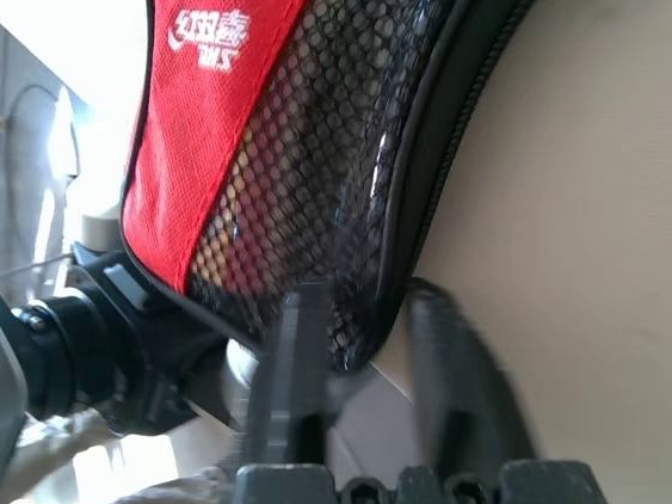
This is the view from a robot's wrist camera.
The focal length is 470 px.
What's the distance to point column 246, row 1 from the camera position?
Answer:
11.6cm
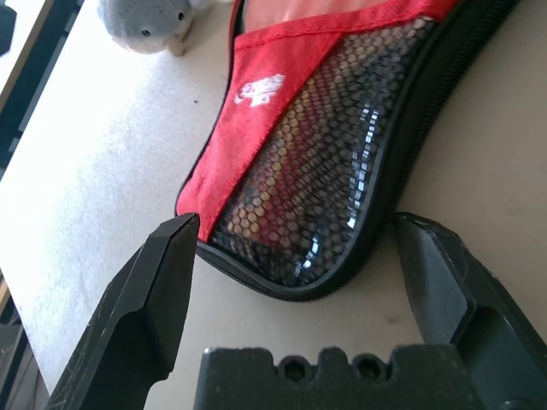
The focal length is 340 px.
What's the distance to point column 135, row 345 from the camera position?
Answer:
7.5cm
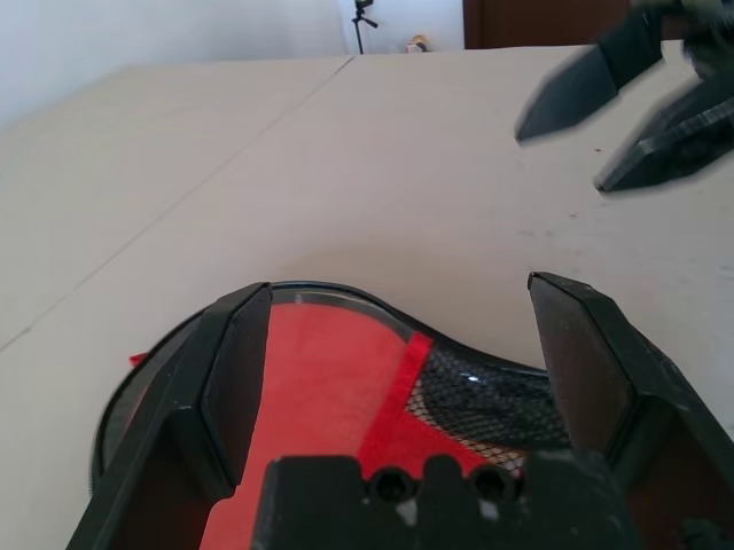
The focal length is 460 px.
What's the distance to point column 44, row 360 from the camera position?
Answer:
31.3cm
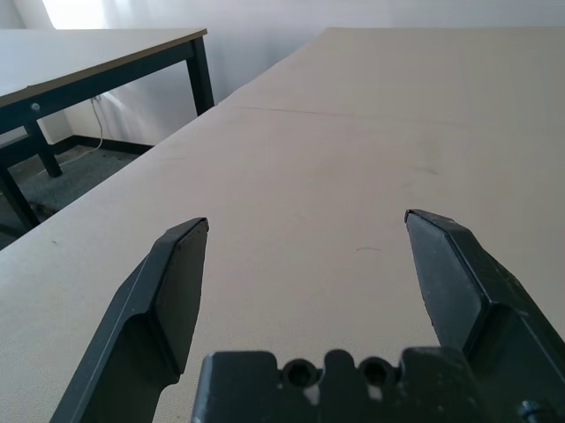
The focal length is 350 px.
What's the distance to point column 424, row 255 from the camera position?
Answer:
10.9cm
